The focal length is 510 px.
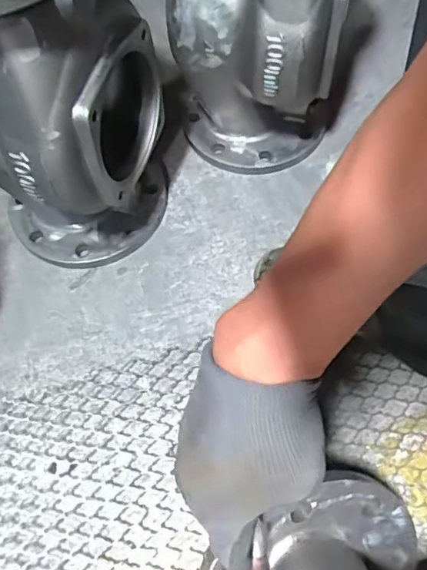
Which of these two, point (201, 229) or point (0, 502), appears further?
point (201, 229)

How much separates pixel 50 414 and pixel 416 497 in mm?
410

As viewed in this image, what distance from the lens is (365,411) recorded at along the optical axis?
57.6cm

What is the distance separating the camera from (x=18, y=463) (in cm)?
55.3

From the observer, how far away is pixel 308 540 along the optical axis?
0.390 meters

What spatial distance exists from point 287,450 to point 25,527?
1.238 feet

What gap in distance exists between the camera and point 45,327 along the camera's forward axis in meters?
0.644

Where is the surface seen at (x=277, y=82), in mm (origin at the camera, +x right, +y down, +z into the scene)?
(71, -226, 588)

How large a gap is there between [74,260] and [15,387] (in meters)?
0.175

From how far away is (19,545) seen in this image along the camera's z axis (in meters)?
0.509

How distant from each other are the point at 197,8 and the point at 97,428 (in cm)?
47.0

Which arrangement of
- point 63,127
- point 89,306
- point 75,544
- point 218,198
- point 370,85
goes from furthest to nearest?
point 370,85 → point 218,198 → point 89,306 → point 75,544 → point 63,127

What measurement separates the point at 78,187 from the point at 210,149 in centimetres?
29.6

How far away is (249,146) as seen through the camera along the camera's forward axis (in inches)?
29.35

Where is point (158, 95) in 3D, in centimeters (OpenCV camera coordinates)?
(-6.2, -21.3, 58.9)

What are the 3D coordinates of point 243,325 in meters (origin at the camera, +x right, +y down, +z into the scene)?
(0.016, 0.022, 0.274)

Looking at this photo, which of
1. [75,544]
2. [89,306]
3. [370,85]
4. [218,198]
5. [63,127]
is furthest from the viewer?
[370,85]

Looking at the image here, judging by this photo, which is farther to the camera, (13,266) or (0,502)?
(13,266)

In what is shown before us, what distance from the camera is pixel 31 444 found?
564 mm

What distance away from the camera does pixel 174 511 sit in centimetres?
53.0

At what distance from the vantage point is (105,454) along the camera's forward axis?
561mm

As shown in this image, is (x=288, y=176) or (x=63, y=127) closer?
(x=63, y=127)

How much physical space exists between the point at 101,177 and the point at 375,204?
1.131 feet
